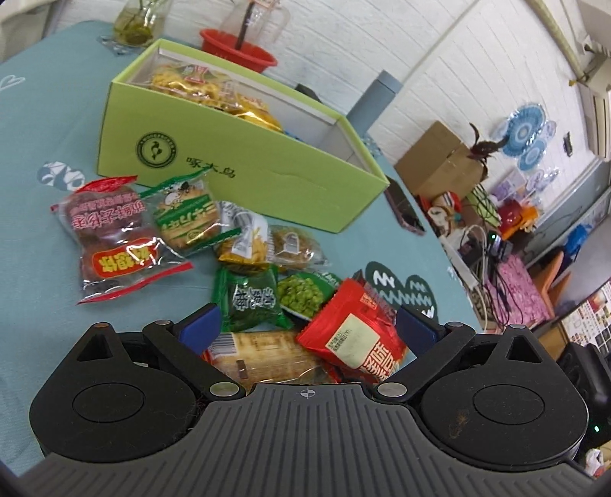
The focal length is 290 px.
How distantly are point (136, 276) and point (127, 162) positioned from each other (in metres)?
0.108

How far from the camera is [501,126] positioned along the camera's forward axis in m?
0.926

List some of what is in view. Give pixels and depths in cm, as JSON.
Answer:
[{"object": "pea pack", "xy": [302, 294], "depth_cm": 21.2}, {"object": "biscuit pack", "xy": [260, 352], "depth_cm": 17.2}, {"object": "red date pack", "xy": [111, 237], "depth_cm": 14.8}, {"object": "lime-green box", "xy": [248, 168], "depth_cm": 23.9}, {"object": "red packet", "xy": [355, 340], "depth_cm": 19.5}]

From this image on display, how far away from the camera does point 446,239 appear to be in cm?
79.7

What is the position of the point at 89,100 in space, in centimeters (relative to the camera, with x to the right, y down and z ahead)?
(-27.0, -16.9, 23.3)

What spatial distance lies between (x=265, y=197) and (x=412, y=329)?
19.6cm

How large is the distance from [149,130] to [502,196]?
1.645m

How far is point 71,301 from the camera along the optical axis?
0.427ft

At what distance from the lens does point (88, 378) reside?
0.052 m

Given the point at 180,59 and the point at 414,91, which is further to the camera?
the point at 414,91

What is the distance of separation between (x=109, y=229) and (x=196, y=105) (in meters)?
0.107

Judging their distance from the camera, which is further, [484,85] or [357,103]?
[484,85]

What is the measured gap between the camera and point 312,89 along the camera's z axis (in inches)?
27.93

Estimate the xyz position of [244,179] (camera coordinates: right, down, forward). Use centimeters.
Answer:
(-6.1, -5.5, 24.8)

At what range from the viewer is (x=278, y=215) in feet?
0.969

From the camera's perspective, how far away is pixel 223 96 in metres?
0.225

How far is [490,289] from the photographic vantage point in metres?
0.875

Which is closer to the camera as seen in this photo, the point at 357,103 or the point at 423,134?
the point at 357,103
